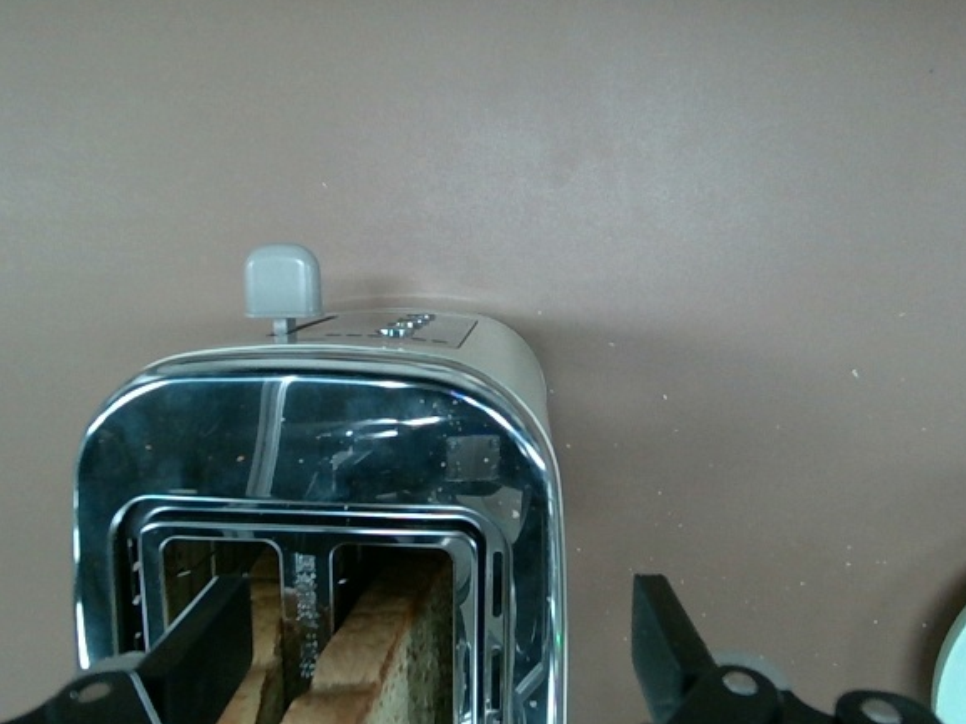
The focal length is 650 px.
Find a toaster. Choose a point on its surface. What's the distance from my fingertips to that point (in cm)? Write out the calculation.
Where the fingertips would meet: pixel (444, 588), depth ≈ 16.4 cm
Toaster: pixel (355, 437), depth ≈ 18.5 cm
Forward = object depth − fingertip depth = 18.5 − 16.4 = 2.1 cm
Right of the fingertips ≈ -2.7 cm
Down from the fingertips ≈ -3.5 cm
Straight-line distance = √(forward² + right² + down²) = √(2.1² + (-2.7)² + (-3.5)²) = 4.9 cm
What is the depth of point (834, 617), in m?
0.376
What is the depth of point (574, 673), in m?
0.389
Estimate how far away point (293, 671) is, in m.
0.200
